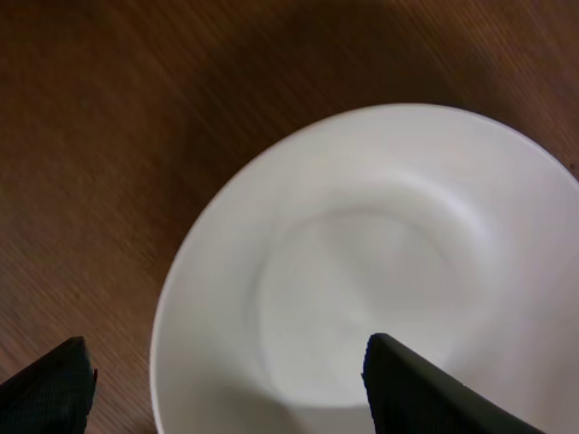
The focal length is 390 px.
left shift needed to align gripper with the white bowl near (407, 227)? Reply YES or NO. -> NO
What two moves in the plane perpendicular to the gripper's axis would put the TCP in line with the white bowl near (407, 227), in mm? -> Right: 91 millimeters and down: 22 millimeters.
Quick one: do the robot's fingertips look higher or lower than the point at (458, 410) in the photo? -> Higher.
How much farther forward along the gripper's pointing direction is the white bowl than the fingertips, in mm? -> Approximately 110 millimeters.
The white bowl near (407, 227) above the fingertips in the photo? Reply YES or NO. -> YES.
